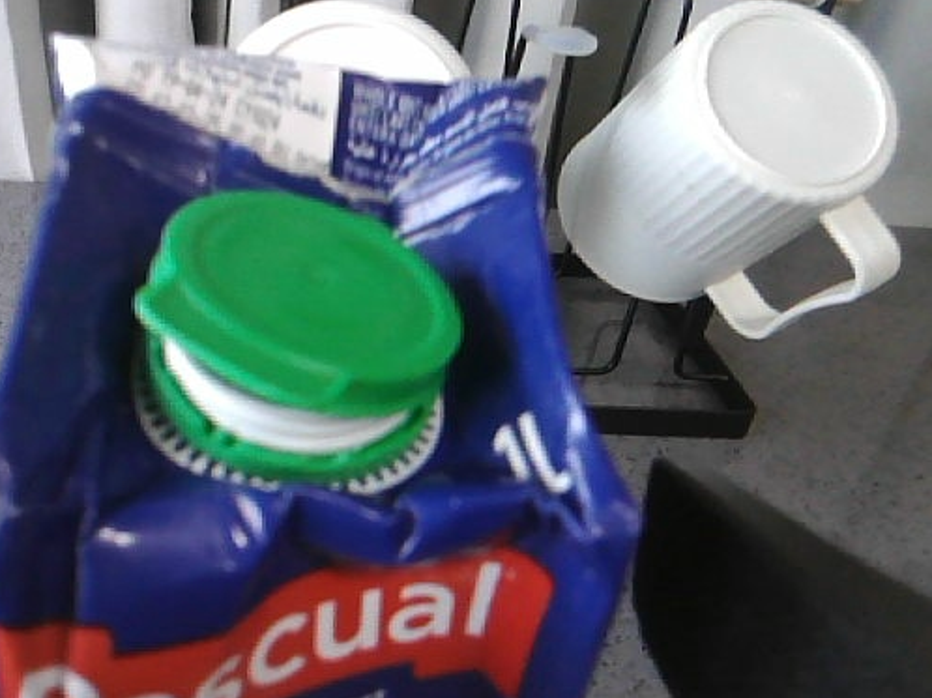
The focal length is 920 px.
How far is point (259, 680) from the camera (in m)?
0.085
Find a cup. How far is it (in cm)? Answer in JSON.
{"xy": [757, 135], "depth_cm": 28.5}
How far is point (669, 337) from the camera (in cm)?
42.7
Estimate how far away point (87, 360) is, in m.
0.087
